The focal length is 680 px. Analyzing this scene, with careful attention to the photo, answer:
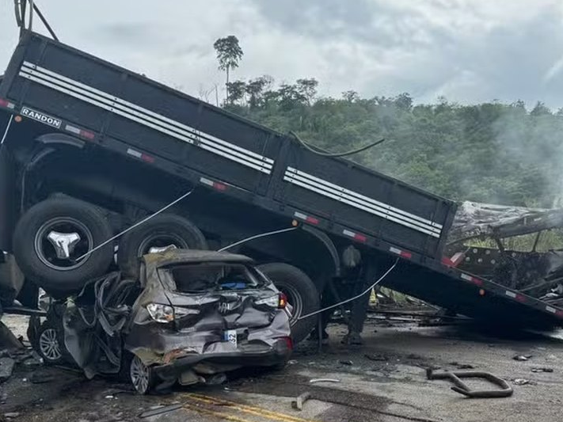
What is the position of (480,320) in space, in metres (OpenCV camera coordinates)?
(3.15, 1.73, 10.69)

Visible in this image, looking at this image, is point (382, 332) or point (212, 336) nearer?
point (212, 336)

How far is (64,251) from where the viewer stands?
765 cm

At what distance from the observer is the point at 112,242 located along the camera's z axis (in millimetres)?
7829

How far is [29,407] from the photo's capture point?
5.98 meters

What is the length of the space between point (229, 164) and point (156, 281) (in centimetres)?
213

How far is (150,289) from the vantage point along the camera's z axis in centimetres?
629

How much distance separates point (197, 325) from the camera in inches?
237

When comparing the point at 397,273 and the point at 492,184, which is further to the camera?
the point at 492,184

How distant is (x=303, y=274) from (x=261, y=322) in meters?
2.24

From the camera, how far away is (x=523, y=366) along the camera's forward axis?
7.44 m

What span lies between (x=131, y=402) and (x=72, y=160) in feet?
11.0

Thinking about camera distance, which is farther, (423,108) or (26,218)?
(423,108)

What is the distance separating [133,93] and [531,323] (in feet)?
21.6

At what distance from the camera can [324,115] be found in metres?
40.9

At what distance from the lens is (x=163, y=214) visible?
26.8 feet

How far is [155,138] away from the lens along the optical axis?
25.6ft

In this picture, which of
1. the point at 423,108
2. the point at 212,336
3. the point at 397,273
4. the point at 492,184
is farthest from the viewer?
the point at 423,108

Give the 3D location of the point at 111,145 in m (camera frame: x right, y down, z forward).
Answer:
(-1.93, -0.74, 7.66)

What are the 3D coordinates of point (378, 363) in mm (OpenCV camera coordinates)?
(1129, 1777, 7887)

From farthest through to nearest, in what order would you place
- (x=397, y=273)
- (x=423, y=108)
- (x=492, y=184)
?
(x=423, y=108), (x=492, y=184), (x=397, y=273)

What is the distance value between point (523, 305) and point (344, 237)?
2.75 meters

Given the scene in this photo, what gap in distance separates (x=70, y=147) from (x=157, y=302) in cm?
265
